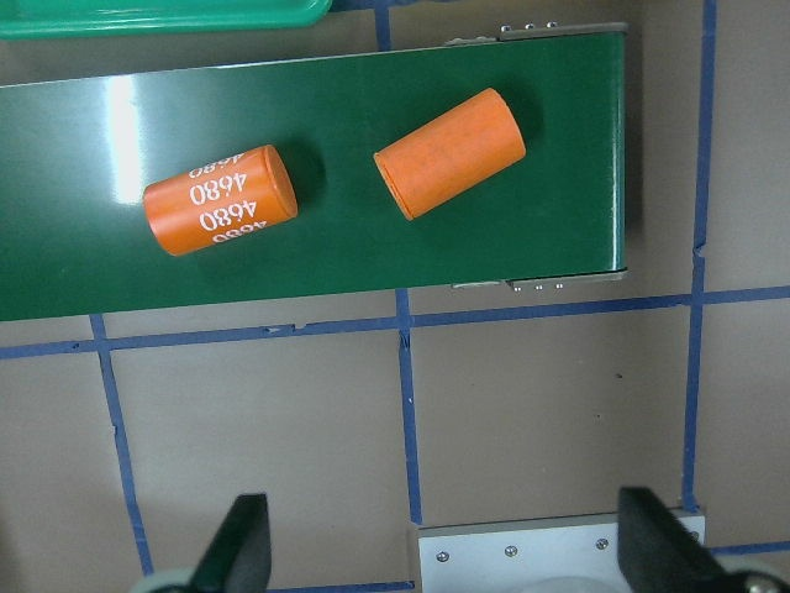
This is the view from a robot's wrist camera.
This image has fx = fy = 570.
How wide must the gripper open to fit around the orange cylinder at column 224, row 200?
4.6 cm

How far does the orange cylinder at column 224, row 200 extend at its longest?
8.8 cm

